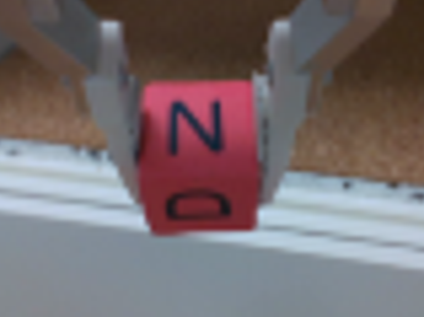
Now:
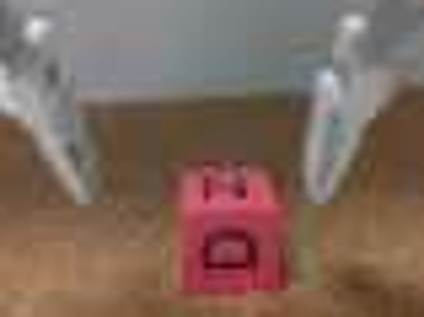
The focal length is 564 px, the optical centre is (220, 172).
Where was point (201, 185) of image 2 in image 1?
moved
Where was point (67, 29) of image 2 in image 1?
out of view
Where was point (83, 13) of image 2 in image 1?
out of view
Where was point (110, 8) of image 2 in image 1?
out of view
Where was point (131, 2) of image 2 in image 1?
out of view
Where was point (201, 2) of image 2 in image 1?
out of view
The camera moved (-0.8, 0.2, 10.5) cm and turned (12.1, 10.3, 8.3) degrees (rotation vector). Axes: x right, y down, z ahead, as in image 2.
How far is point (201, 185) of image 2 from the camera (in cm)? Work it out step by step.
Match in image 1: it moved, so can't triangulate
Depth ≈ 20.6 cm
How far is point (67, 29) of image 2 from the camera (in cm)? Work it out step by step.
Match in image 1: out of view, so can't triangulate
Depth ≈ 42.7 cm
